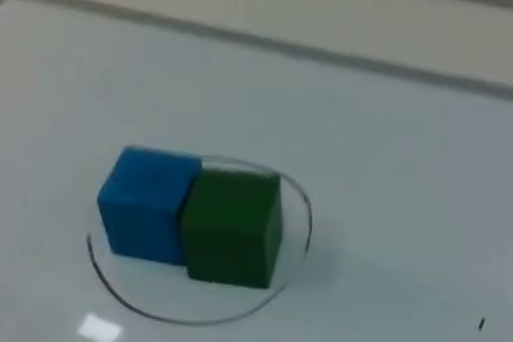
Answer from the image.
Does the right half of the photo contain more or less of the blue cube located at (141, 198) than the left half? Less
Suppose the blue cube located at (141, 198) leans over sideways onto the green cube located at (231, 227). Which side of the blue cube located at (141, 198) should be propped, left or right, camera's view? Right
